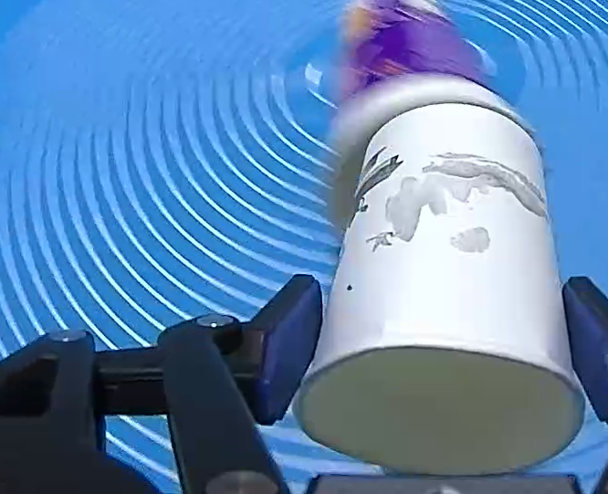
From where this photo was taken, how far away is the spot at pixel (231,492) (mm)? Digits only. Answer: 67
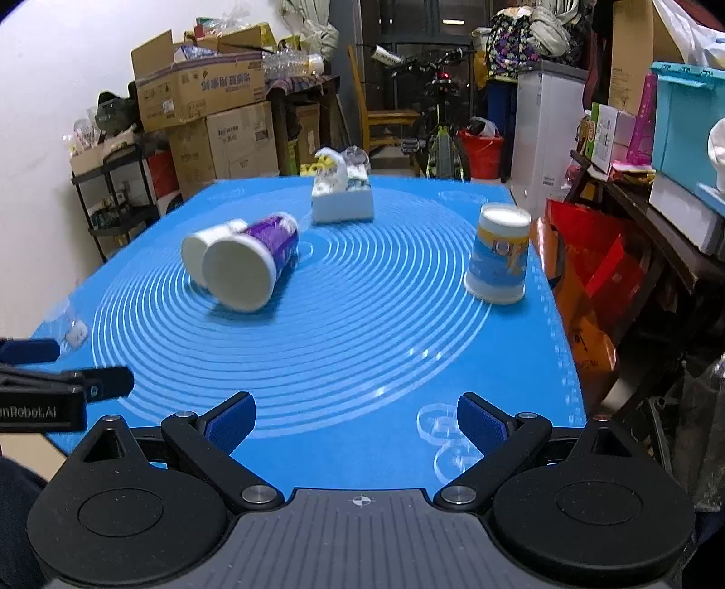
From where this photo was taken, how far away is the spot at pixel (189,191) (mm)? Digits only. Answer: 1170
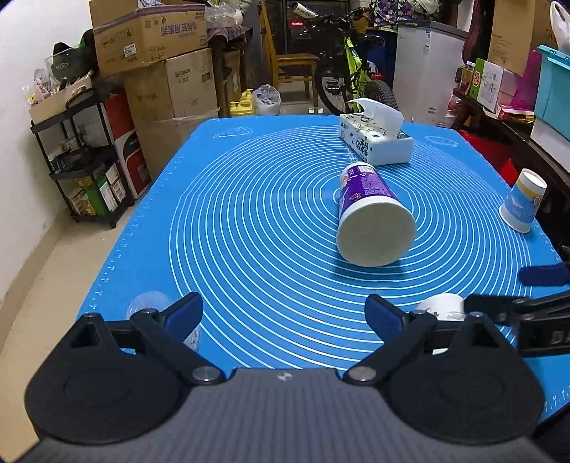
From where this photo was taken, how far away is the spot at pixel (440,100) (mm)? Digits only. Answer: 1237
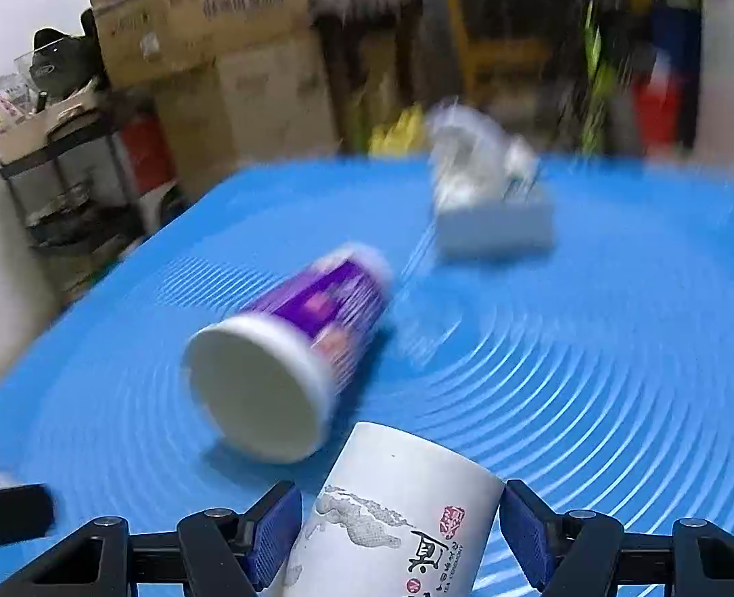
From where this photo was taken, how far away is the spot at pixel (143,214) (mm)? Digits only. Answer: 1218
